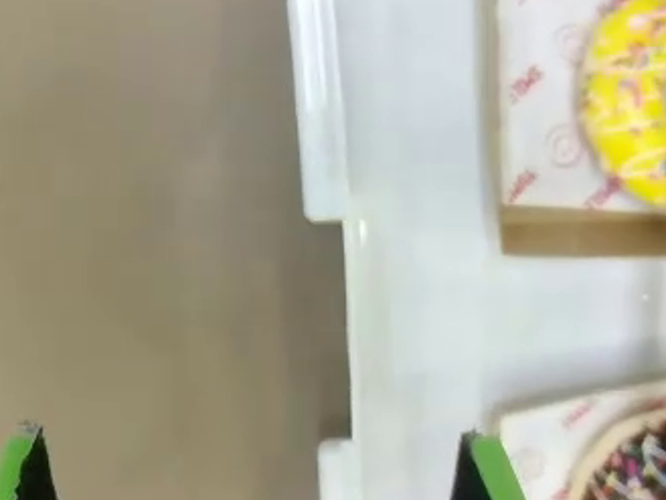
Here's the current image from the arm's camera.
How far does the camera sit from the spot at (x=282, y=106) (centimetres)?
The spot at (x=282, y=106) sits about 31.9 cm away.

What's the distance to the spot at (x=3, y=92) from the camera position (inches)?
The depth is 12.4 in.

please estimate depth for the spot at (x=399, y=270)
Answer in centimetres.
The depth is 32.7 cm.

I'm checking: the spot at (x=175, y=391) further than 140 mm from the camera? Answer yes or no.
Yes

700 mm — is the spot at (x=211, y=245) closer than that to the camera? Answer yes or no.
Yes

